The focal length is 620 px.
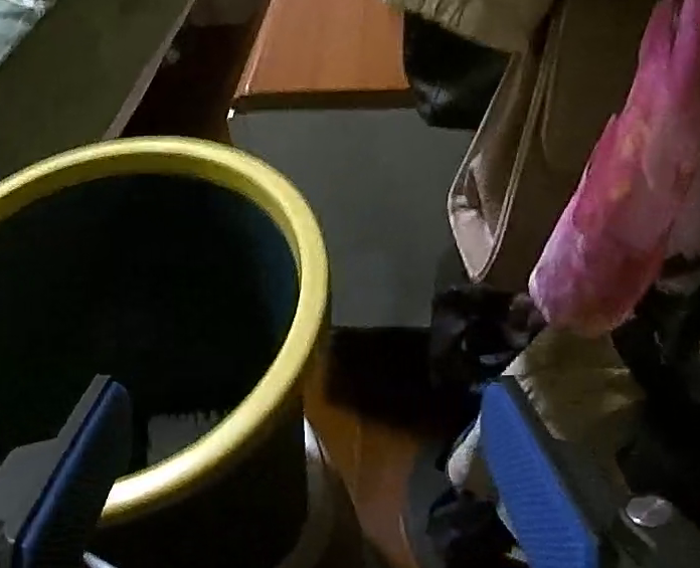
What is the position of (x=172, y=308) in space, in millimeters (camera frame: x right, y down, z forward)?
(-115, 17, 393)

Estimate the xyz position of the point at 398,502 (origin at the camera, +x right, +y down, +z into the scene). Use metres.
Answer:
(0.074, 0.319, 0.865)

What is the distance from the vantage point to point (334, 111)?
1.979 feet

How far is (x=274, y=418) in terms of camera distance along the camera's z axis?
223mm

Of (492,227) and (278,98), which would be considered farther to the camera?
(278,98)

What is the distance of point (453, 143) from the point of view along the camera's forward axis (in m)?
0.619

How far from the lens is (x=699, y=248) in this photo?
183 mm

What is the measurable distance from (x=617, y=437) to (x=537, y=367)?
67 mm

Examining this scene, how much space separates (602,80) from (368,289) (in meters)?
0.564

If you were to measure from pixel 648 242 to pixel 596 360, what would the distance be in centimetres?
15.9

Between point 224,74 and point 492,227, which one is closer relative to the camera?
point 492,227

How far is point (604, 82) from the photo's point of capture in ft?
0.784

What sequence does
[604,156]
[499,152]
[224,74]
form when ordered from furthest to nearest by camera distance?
1. [224,74]
2. [499,152]
3. [604,156]

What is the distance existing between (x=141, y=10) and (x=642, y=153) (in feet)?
4.574

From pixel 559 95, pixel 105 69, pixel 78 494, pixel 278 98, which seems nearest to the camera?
pixel 78 494

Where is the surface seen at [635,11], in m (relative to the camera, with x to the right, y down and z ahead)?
(0.120, -0.109, 0.218)

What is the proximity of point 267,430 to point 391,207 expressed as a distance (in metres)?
0.492

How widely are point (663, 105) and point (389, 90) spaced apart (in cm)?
47.0

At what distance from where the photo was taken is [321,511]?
0.478m

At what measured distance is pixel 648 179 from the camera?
165mm

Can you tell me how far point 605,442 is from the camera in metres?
0.339

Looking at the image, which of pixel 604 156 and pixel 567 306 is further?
pixel 567 306

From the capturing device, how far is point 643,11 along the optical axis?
0.712 feet
